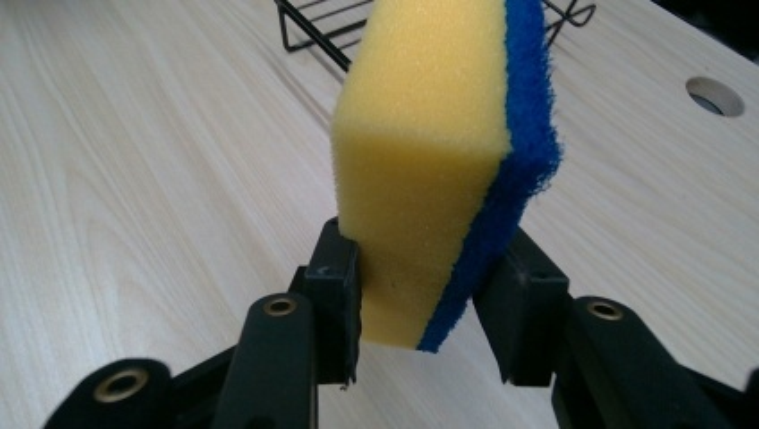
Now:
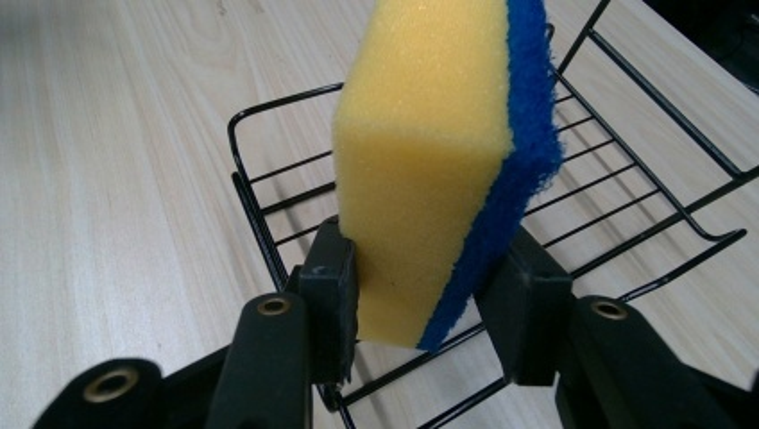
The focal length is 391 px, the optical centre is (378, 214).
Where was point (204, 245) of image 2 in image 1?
[256, 70]
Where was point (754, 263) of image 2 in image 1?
[618, 60]
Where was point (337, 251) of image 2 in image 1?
on the gripper
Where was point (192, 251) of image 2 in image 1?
[249, 73]
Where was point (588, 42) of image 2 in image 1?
out of view
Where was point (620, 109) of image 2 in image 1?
out of view
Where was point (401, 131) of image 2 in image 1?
moved
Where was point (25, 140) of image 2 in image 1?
[101, 22]
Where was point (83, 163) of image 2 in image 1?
[150, 33]
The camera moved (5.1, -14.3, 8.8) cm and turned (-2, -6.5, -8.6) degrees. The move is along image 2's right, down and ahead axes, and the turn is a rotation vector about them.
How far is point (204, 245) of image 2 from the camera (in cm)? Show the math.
Match in image 1: (256, 70)
Lens distortion: small
Without the rotation = (256, 70) rotated by (2, 6.5, 8.6) degrees = (325, 45)
Disparity in y = 45 - 245 = -200 px
Pixels from centre = 45 - 214 = -169 px
Depth = (focal length * move down - pixels from centre * move ahead) / disparity = (391 * (-14.3) - (-169) * 8.8) / (-200) = (-5591.3 - (-1487.2)) / (-200) = -4104.1 / (-200) = 20.5 cm
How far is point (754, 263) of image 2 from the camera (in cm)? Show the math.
Match in image 1: (618, 60)
Lens distortion: small
Without the rotation = (618, 60) rotated by (2, 6.5, 8.6) degrees = (712, 75)
Disparity in y = 75 - 263 = -188 px
Pixels from centre = 75 - 214 = -139 px
Depth = (focal length * move down - pixels from centre * move ahead) / disparity = (391 * (-14.3) - (-139) * 8.8) / (-188) = (-5591.3 - (-1223.2)) / (-188) = -4368.1 / (-188) = 23.2 cm
